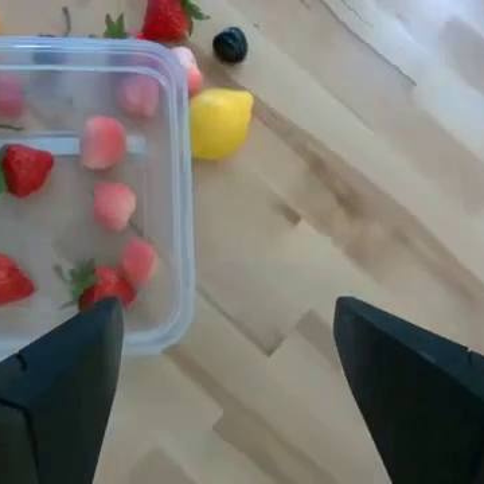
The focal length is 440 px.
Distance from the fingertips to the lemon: 19.8 cm.
